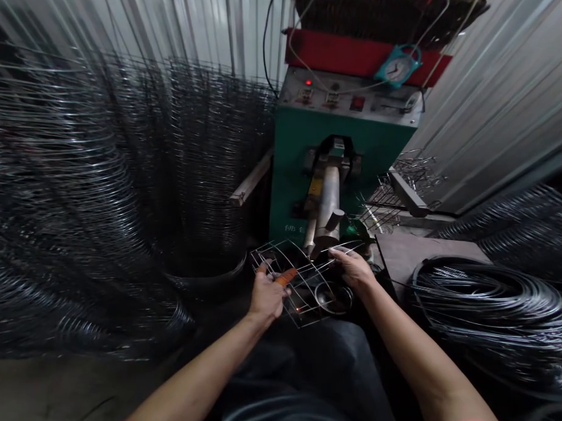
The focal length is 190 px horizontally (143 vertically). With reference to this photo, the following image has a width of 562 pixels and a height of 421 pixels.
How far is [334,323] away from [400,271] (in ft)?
1.127

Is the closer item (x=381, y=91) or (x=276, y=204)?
(x=381, y=91)

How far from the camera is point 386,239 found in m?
0.775

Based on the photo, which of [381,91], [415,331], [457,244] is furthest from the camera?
[457,244]

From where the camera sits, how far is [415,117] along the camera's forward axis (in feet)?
1.471

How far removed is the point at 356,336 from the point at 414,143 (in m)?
1.183

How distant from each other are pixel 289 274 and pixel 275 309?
0.252 feet

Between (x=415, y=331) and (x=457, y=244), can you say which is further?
(x=457, y=244)

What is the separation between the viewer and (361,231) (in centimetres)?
92.7

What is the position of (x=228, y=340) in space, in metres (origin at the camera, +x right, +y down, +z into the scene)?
(-0.076, 0.254, 0.287)

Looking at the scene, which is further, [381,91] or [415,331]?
[381,91]

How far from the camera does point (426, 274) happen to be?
0.551 metres

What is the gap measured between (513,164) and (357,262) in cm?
153.1

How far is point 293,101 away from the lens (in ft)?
1.552

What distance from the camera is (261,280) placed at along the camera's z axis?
364 mm

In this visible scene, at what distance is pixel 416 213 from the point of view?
1.264ft

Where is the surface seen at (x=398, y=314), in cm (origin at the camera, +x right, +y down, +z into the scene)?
(19.2, 22.7, 29.4)

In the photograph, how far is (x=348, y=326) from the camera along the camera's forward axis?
0.442 m

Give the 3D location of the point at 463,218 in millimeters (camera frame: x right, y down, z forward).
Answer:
(1174, 68, 1143)

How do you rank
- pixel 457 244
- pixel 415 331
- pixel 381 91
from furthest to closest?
1. pixel 457 244
2. pixel 381 91
3. pixel 415 331

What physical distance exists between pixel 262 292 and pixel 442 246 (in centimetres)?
81.5

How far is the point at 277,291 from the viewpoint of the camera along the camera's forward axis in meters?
0.333

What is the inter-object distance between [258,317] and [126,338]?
805mm
